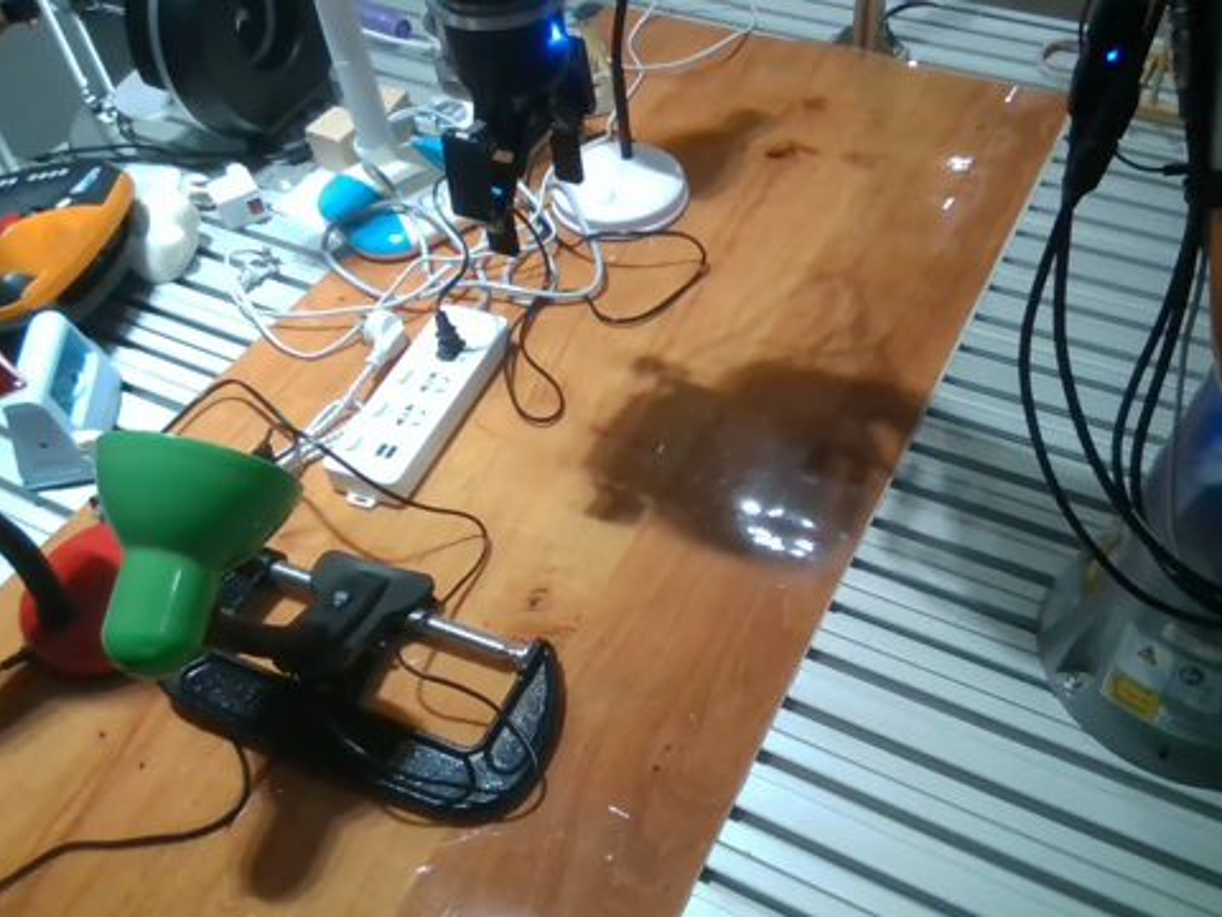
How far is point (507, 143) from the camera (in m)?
0.763
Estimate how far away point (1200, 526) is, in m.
0.672
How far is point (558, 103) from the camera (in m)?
0.786
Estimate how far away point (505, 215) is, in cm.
78.6
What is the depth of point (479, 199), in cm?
75.2
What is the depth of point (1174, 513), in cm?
68.2
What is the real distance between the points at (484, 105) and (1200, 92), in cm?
42.6
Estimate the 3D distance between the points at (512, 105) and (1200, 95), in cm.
42.0
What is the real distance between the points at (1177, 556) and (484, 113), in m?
0.502
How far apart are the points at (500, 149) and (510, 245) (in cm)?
6.6
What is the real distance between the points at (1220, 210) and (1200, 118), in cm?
4.2
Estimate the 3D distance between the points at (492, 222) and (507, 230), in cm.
1.3
